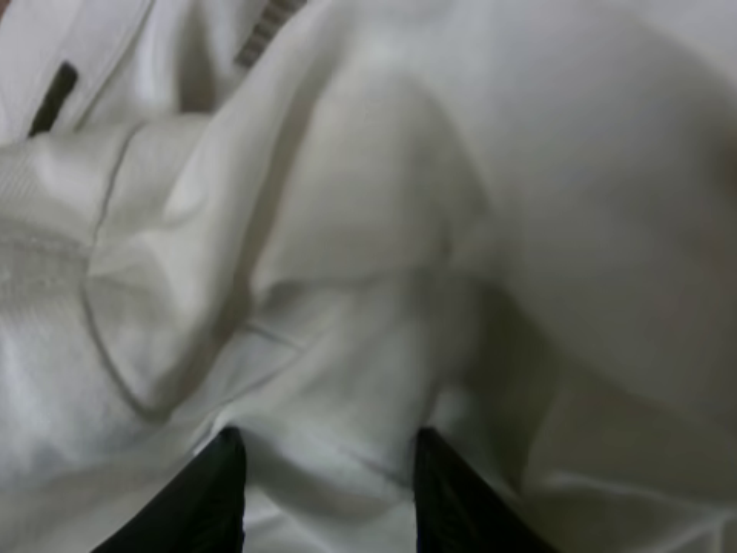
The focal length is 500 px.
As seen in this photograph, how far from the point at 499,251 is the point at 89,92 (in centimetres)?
7.2

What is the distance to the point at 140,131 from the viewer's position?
7.8 centimetres

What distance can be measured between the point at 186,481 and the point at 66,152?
0.183ft

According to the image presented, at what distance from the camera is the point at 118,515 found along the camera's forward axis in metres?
0.098

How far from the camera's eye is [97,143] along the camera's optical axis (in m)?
0.078

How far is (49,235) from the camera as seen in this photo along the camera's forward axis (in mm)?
82

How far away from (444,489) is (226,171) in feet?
0.191

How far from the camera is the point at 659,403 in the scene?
0.308 ft

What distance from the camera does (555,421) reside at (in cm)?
9.4

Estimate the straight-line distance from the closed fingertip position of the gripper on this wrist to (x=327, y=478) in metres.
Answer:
0.005

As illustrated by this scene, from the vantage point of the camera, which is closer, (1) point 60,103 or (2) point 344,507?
(1) point 60,103

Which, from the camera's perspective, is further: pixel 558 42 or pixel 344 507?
pixel 344 507

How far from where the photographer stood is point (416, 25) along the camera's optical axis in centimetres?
7.6

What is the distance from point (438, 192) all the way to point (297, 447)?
53mm

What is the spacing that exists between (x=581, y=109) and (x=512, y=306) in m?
0.034

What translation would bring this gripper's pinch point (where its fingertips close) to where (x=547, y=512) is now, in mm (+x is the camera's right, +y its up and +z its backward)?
(43, -12, -4)

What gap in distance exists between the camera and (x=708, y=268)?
0.088 meters

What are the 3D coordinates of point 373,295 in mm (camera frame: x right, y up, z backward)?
(1, -3, -86)

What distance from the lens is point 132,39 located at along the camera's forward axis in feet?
0.243

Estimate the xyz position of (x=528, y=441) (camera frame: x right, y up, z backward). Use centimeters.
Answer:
(3.0, -3.1, -9.5)

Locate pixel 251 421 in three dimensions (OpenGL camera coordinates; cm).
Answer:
(-2.2, -2.7, -9.2)

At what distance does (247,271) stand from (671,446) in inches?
3.28

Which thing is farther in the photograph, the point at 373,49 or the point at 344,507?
the point at 344,507

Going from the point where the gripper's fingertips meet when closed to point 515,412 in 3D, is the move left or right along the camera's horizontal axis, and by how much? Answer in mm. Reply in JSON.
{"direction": "right", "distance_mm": 35}
